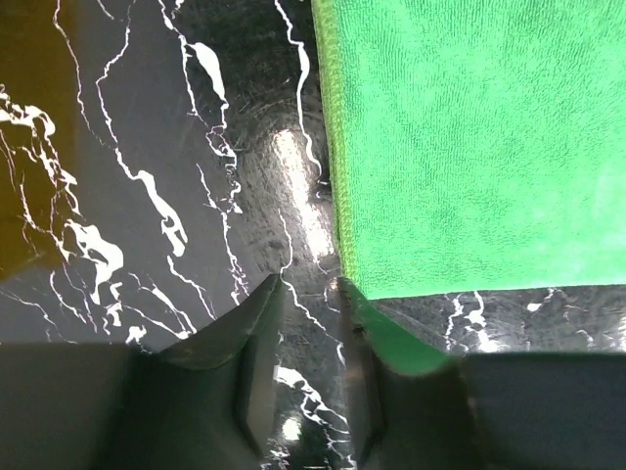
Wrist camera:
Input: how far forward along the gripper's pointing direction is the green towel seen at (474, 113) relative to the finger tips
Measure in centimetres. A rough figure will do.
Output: 6cm.
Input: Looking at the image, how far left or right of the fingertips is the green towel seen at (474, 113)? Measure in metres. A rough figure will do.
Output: Right 0.07m.
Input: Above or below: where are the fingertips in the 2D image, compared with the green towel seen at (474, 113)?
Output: Below.
